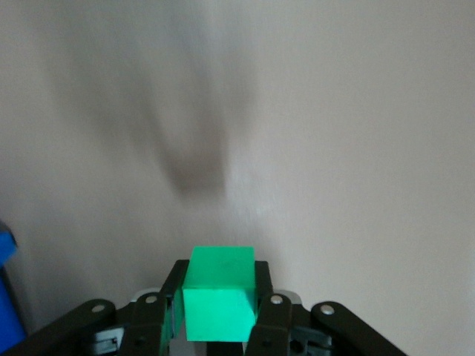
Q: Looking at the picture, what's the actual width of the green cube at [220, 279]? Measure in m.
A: 0.032 meters
